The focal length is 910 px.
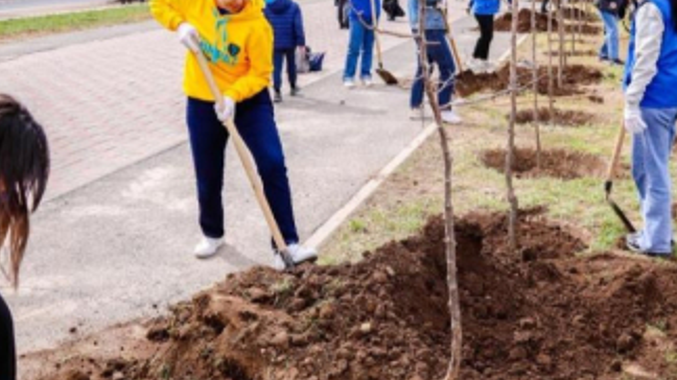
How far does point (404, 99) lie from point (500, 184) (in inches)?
173

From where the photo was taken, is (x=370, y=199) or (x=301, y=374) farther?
(x=370, y=199)

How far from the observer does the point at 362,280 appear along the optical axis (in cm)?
407

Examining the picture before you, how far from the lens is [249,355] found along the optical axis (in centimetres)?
362

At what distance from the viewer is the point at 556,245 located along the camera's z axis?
5392mm

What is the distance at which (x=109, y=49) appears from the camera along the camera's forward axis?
1722 centimetres

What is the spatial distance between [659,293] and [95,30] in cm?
1828

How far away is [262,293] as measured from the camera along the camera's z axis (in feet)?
13.4

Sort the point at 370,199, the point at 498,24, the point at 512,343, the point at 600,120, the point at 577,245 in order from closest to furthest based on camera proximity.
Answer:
the point at 512,343 → the point at 577,245 → the point at 370,199 → the point at 600,120 → the point at 498,24

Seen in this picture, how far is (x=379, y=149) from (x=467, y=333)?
445 cm

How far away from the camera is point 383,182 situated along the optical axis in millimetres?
7117

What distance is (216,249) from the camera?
5.65 meters

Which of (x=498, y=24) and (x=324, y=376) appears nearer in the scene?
(x=324, y=376)

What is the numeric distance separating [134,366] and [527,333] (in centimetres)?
174

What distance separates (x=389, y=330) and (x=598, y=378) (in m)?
0.93

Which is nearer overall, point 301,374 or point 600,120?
point 301,374

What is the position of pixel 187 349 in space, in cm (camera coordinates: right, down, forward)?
(-63, 67, 389)

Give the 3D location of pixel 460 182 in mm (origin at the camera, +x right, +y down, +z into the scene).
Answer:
(954, -57, 7056)

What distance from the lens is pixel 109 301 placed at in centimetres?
492

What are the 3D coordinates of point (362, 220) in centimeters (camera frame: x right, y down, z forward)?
(16, 20, 610)

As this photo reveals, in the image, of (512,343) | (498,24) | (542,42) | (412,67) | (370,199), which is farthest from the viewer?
(498,24)

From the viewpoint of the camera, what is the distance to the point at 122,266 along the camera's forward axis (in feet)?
17.9

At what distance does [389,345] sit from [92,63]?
12.4 meters
